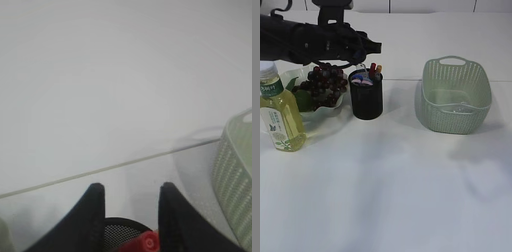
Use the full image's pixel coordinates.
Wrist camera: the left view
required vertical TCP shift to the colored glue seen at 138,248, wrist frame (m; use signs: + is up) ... -0.048
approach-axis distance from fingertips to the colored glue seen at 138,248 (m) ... 0.024
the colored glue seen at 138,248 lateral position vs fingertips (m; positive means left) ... -0.004
